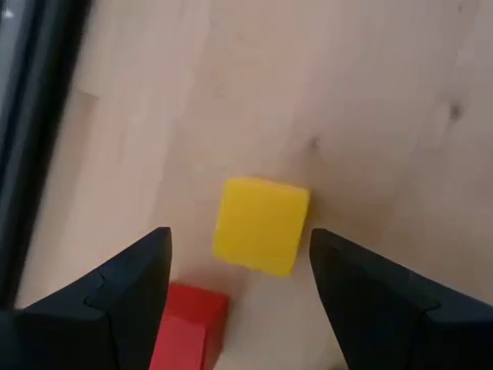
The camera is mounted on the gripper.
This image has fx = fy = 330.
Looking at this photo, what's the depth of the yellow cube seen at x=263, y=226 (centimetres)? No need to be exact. 11
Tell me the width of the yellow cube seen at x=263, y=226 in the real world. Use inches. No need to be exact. 1
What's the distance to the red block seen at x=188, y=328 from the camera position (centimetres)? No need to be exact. 13
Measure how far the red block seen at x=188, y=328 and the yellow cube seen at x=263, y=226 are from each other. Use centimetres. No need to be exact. 5
